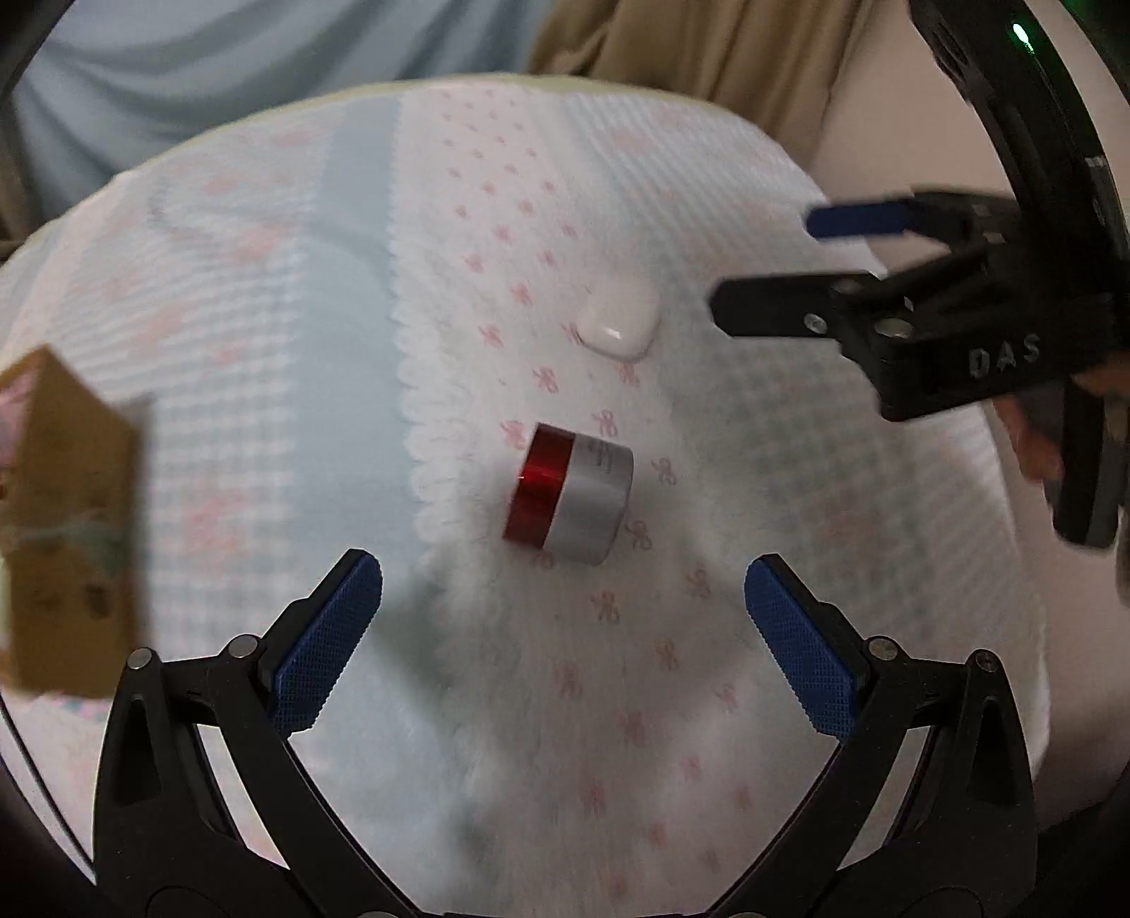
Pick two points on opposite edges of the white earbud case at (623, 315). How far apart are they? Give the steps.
Actual span ~ 4.5 cm
Opposite edges: (585, 302), (656, 328)
Span in the image = sqrt((656 - 585)**2 + (328 - 302)**2) = 76 px
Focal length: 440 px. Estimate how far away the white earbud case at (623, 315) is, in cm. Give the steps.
Depth = focal length * actual span / span in the image = 440 * 4.5 / 76 = 26.1 cm
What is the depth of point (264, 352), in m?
0.200
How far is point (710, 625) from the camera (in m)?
0.178
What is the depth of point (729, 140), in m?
0.427
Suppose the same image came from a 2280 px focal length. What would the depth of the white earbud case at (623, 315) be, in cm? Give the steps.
Depth = focal length * actual span / span in the image = 2280 * 4.5 / 76 = 135.0 cm
